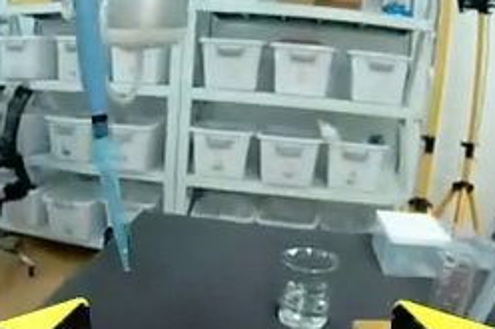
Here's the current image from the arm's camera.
Quick one: is the small white box at pixel x=232, y=60 under 0.4 meters wide? (Y/N)
Y
